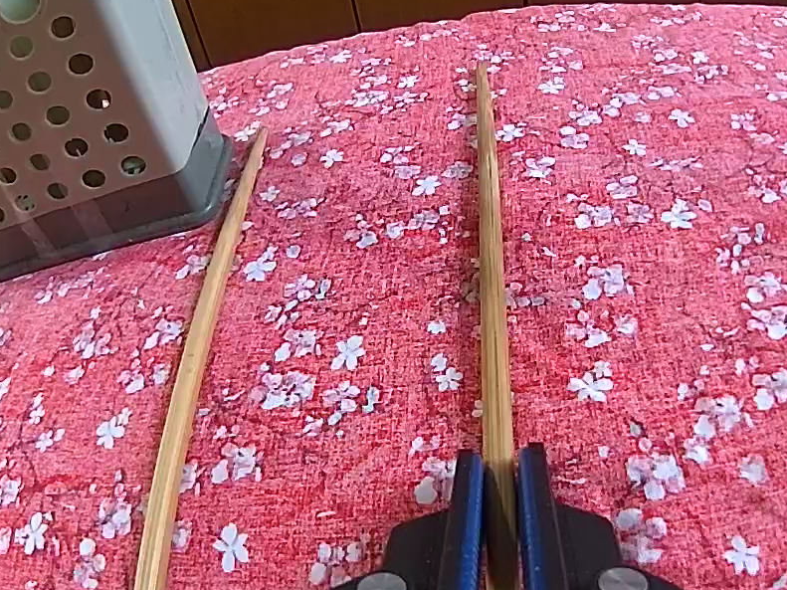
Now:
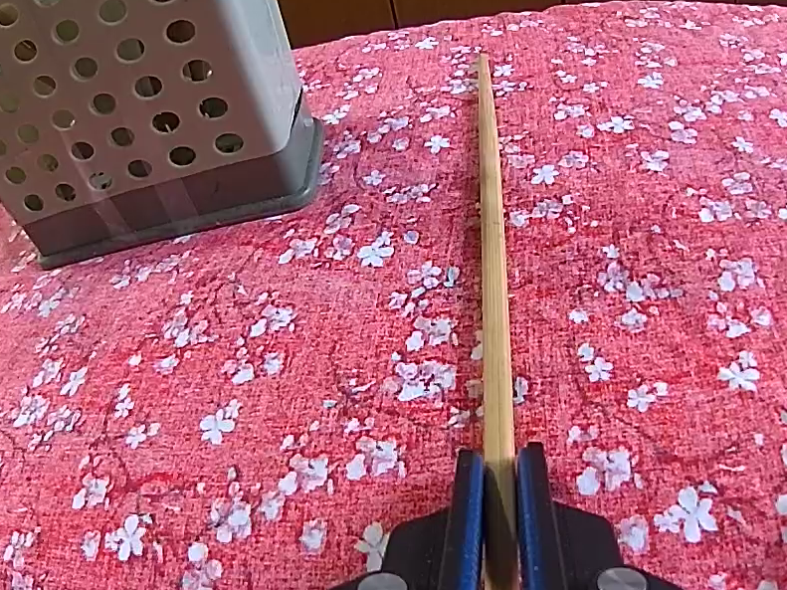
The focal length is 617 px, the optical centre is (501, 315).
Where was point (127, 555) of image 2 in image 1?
[31, 549]
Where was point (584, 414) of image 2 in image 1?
[429, 423]
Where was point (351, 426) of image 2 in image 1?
[220, 433]
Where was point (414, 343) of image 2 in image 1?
[282, 354]
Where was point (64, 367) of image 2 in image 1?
out of view
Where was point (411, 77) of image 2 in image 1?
[320, 91]
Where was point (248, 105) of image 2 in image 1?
[146, 130]
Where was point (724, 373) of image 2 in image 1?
[575, 383]
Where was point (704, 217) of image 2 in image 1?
[580, 223]
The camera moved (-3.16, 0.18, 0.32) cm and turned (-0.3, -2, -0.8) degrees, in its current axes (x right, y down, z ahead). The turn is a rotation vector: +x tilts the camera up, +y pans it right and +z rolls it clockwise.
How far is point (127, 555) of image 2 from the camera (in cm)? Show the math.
Match in image 1: (31, 549)
Lens distortion: too large to triangulate
Estimated depth ≈ 12.3 cm
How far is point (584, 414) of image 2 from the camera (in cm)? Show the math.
Match in image 1: (429, 423)
Lens distortion: small
Without the rotation = (429, 423) rotated by (0.3, 2, 0.8) degrees = (449, 418)
Shift in x = 449 - 584 = -135 px
Pixels from centre = 449 - 501 = -52 px
Depth = (focal length × move right - pixels from centre × move ahead) / shift = (617 × (-3.16) - (-52) × 0.32) / (-135) = (-1949.72 - (-16.64)) / (-135) = -1933.08 / (-135) = 14.3 cm
